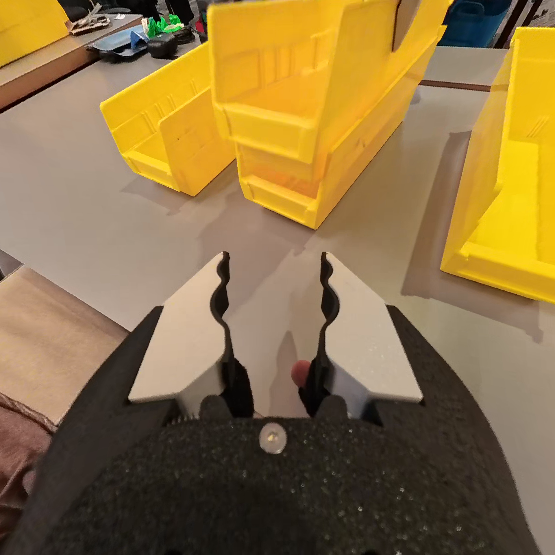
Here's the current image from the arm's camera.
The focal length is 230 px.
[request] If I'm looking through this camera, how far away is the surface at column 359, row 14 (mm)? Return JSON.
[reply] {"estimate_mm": 143}
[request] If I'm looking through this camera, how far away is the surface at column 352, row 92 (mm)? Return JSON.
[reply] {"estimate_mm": 178}
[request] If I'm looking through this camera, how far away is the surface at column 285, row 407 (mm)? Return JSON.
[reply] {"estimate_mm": 187}
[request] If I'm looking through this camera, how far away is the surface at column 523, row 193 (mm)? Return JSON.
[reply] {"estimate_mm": 269}
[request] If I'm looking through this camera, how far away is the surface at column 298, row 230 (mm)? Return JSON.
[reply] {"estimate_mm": 278}
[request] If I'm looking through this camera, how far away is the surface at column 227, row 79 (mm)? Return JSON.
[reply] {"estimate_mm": 183}
